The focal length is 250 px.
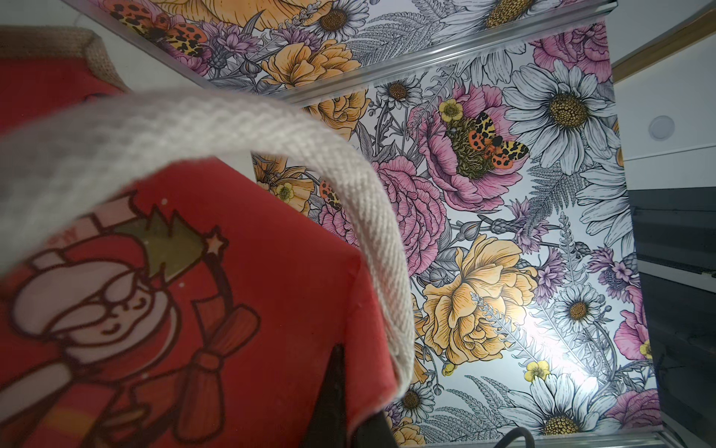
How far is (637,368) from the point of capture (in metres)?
0.686

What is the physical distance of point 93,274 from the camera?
0.087 metres

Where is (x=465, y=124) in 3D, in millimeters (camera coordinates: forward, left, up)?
(694, -319, 240)

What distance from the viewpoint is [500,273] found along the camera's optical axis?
709mm

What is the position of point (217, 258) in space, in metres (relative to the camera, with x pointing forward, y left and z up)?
(0.103, 0.054, -0.016)

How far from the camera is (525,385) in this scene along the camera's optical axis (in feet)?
2.362

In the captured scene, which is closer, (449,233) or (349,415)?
(349,415)

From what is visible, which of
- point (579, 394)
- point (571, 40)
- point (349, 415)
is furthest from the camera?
point (579, 394)

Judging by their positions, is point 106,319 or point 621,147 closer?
point 106,319

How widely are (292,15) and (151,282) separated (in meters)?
0.509

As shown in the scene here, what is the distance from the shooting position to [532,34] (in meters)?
0.652

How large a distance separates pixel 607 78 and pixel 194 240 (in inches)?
38.26

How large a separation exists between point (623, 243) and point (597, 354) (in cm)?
29.4

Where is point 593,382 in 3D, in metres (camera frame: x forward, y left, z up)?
(0.699, -0.677, -0.431)

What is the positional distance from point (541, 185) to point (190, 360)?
83.9cm

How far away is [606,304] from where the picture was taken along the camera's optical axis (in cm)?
68.5

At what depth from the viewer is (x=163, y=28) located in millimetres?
414

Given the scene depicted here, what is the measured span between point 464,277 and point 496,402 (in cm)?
35.9

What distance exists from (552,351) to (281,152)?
946mm

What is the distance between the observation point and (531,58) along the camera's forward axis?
0.664 m

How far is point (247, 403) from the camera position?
85 mm

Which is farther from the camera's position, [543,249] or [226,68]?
[543,249]

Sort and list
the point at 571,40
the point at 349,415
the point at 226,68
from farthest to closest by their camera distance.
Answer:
1. the point at 571,40
2. the point at 226,68
3. the point at 349,415
